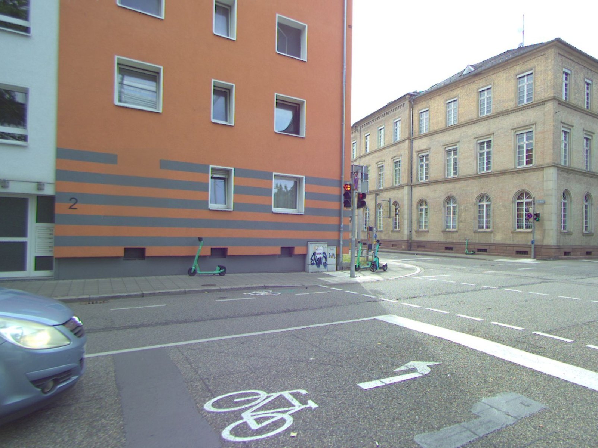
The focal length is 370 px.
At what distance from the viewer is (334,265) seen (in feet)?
47.0

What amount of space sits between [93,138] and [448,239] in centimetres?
2665

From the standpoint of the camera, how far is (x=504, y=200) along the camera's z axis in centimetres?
2592

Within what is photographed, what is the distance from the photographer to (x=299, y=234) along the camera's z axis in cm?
1362

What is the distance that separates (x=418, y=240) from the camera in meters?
32.7

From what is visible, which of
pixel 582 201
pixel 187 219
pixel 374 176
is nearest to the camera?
pixel 187 219

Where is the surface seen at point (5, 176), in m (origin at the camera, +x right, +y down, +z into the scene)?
(-7.36, -1.14, 9.53)

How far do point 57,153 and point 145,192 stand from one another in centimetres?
239

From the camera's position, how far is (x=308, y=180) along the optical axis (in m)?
13.8

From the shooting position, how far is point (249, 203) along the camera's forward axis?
1269cm

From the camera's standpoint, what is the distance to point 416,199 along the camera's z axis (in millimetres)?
33209

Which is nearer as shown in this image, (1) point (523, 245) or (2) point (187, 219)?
(2) point (187, 219)

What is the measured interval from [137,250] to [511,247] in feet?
79.5

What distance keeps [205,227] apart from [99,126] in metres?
3.99

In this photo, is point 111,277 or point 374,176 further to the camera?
point 374,176

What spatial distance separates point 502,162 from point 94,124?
25731mm

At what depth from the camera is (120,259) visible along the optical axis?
35.7 feet

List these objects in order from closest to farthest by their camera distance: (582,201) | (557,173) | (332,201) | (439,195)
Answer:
(332,201), (557,173), (582,201), (439,195)

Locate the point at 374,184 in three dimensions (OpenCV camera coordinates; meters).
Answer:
(8.07, -4.09, 39.12)

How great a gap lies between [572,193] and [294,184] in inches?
868

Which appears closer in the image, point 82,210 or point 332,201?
point 82,210

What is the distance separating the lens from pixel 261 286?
9.67m

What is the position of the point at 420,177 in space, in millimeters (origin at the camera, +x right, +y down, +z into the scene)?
(11179, -4148, 33496)
